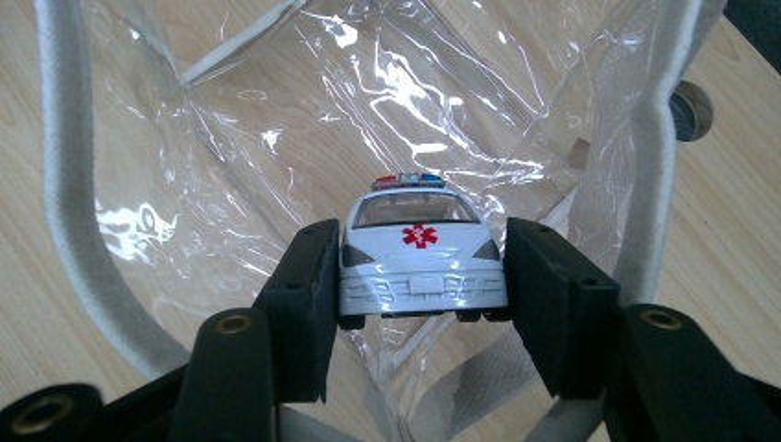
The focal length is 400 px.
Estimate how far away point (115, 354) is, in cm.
24.9
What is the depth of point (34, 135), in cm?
26.5
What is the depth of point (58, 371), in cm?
24.6
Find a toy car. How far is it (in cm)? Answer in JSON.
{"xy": [420, 267], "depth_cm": 9.1}
